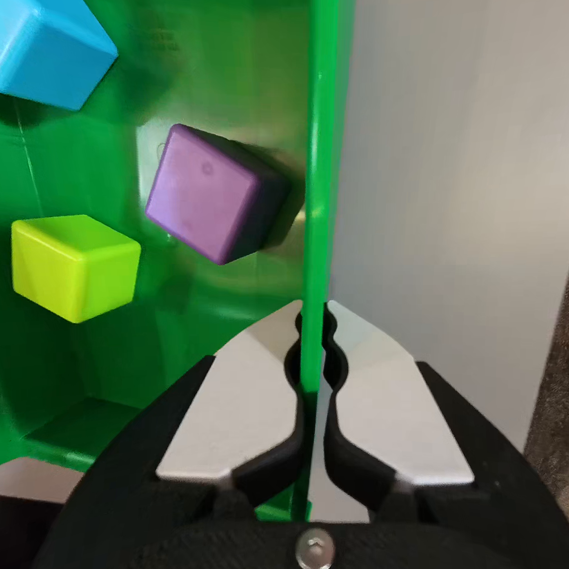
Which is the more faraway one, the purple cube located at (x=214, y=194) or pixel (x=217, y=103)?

pixel (x=217, y=103)

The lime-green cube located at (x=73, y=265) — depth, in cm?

16.7

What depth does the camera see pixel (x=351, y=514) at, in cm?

24.4

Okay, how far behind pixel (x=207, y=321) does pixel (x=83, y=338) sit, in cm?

3.4

